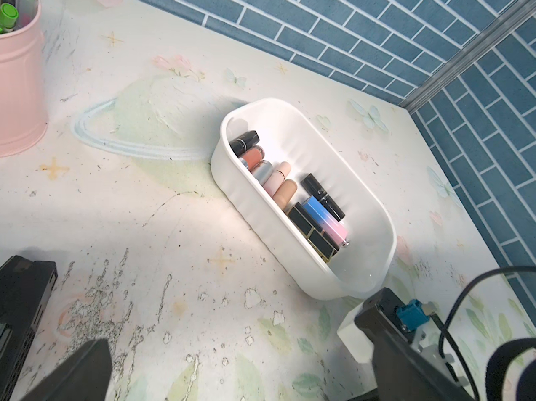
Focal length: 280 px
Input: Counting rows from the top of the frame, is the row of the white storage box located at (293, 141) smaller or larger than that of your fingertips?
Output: smaller
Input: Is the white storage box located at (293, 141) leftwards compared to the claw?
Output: nope
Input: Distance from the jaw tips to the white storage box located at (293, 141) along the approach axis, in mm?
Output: 343
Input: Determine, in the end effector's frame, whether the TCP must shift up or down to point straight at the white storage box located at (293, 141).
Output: down
